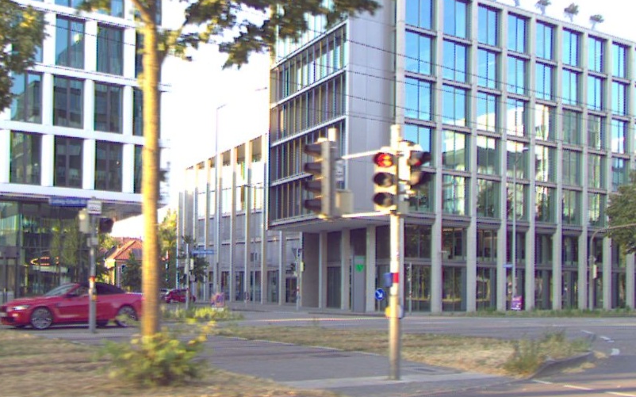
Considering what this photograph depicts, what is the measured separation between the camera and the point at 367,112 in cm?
6173

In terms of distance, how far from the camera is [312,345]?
1461 centimetres

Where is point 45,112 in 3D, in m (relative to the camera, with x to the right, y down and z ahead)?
(-15.59, -4.85, 43.40)

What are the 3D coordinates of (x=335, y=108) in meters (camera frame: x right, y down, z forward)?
(1.14, -6.60, 61.82)

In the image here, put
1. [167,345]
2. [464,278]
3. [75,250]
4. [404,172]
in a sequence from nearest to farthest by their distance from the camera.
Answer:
[167,345]
[404,172]
[75,250]
[464,278]

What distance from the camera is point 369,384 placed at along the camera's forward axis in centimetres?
1009

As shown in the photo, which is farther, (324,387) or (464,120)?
(464,120)

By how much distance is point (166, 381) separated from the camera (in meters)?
8.61

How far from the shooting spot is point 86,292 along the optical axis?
75.0ft

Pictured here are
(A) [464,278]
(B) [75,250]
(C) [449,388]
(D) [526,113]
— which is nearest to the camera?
(C) [449,388]

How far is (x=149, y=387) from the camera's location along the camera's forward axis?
26.6ft

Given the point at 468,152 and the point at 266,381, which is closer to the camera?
the point at 266,381

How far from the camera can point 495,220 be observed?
2742 inches

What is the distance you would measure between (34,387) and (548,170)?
234ft

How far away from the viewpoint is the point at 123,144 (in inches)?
1841

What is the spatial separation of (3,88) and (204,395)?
45.8ft

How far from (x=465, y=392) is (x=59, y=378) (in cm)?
495

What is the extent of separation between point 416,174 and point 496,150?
60.2m

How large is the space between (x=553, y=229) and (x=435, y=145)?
53.0 ft

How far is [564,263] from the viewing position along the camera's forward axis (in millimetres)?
78692

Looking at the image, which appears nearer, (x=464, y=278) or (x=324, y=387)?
(x=324, y=387)

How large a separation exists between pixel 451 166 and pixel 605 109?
22.2m

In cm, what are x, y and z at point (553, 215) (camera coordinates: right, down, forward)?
(2019, 162, 7472)
